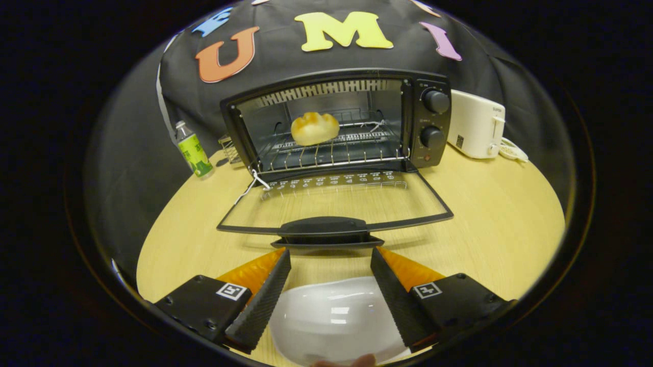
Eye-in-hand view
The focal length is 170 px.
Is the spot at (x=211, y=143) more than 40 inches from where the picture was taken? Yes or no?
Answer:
No.
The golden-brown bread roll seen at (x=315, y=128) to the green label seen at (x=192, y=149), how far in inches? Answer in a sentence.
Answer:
distance from the golden-brown bread roll seen at (x=315, y=128) to the green label seen at (x=192, y=149) is roughly 13.7 inches
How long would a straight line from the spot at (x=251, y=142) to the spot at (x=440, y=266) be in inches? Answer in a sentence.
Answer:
The straight-line distance between the spot at (x=251, y=142) and the spot at (x=440, y=266) is 12.8 inches.
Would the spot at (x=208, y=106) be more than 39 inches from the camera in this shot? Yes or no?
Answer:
No.
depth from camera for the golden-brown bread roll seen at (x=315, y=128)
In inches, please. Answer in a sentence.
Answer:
The golden-brown bread roll seen at (x=315, y=128) has a depth from the camera of 8.9 inches.
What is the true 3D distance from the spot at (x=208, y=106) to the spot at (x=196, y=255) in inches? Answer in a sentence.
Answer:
The distance separating the spot at (x=208, y=106) and the spot at (x=196, y=255) is roughly 24.6 inches.
